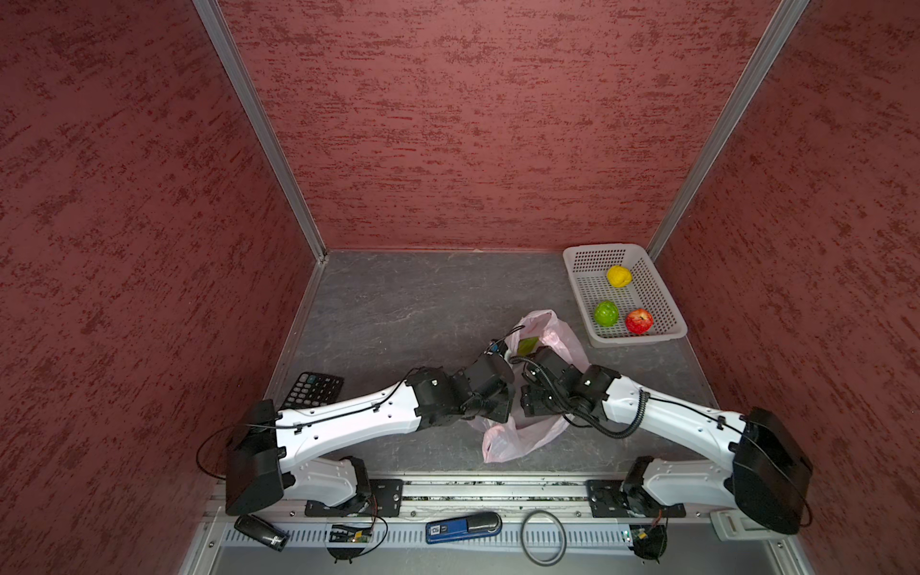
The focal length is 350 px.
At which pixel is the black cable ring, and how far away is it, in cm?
(540, 511), 73.3 cm
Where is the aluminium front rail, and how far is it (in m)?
(544, 499), 0.765 m
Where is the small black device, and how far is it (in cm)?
(267, 534), 68.5 cm
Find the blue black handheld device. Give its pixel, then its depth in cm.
(488, 522), 67.7 cm
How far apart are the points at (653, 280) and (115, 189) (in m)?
1.232
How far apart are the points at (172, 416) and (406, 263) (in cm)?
72.8
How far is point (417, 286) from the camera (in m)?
1.141
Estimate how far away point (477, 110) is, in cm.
88.3
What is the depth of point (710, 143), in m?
0.946
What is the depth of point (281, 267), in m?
1.033
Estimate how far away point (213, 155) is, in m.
0.762
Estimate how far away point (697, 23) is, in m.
0.752
